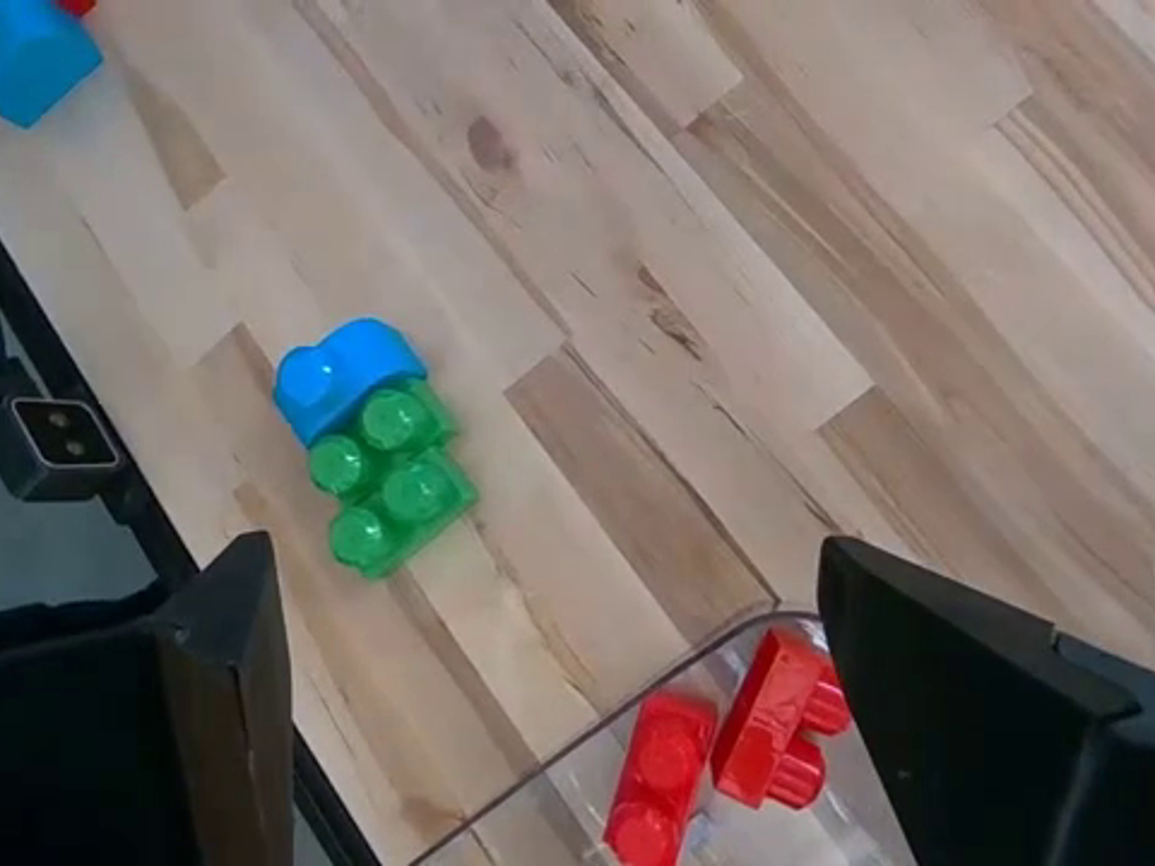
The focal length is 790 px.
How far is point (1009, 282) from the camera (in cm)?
32.2
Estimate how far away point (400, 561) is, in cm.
36.0
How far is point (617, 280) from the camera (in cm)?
36.0
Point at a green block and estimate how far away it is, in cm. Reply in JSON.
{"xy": [381, 467], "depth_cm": 34.8}
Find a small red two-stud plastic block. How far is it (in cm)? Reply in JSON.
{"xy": [674, 722], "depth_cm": 31.1}
